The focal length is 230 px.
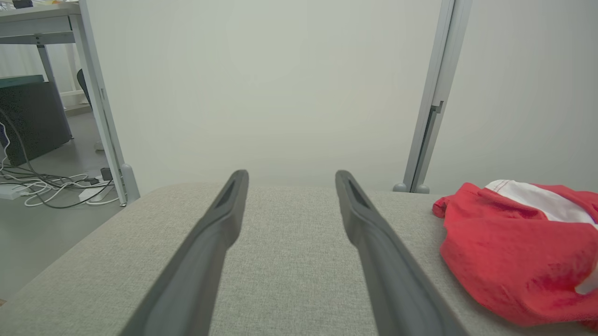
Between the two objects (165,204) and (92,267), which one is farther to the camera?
(165,204)

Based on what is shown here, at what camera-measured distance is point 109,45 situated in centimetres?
64.8

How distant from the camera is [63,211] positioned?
0.941 metres

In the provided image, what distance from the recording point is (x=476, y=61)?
573 millimetres

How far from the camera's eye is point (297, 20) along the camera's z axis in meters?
0.578

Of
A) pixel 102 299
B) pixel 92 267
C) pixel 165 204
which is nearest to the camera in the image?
pixel 102 299

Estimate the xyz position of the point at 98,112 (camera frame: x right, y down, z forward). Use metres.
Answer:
(-0.759, -0.190, 0.830)

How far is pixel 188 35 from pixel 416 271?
0.755 m

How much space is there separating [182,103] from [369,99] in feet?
1.835

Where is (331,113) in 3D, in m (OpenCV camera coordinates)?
(0.093, -0.144, 0.663)

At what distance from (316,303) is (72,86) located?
349.8 centimetres

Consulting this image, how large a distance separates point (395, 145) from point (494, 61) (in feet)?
1.054

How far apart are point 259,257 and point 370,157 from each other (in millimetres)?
522

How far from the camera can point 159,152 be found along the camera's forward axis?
2.557ft

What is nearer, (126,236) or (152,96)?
(126,236)

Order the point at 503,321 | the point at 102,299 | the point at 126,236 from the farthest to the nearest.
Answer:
the point at 126,236
the point at 102,299
the point at 503,321

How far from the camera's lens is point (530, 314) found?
0.179 metres

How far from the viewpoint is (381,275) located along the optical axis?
61mm

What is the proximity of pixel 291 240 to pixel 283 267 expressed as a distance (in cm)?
4.5

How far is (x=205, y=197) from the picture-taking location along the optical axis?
16.52 inches

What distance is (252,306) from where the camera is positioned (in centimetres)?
22.1

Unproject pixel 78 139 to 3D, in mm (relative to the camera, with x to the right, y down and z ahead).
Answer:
(-1725, -182, 1704)

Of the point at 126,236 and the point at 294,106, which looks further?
the point at 294,106
